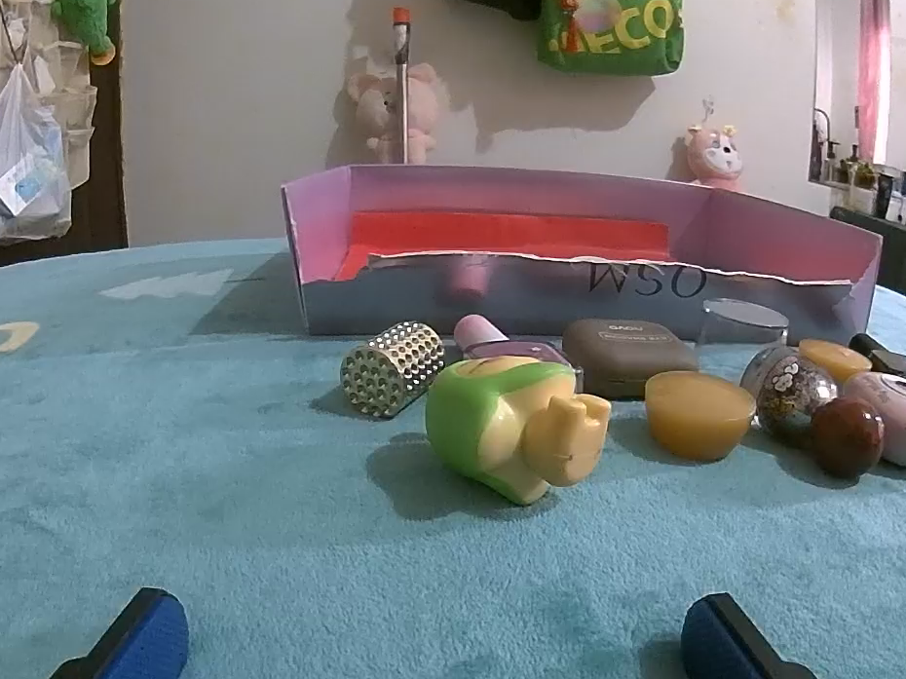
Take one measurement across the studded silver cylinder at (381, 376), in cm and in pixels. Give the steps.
True size ≈ 3.8 cm
Endpoints: (349, 402), (436, 333)
Apparent size = sqrt((436 - 349)^2 + (402 - 333)^2) = 111 px
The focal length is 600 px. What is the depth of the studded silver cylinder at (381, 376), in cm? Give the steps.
Distance from the camera = focal length * true size / apparent size = 600 * 3.8 / 111 = 20.5 cm
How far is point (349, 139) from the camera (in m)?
1.247
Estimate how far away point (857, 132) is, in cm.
319.1
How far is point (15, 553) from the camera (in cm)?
12.6
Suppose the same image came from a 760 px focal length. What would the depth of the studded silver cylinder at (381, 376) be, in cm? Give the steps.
Distance from the camera = focal length * true size / apparent size = 760 * 3.8 / 111 = 26.0 cm
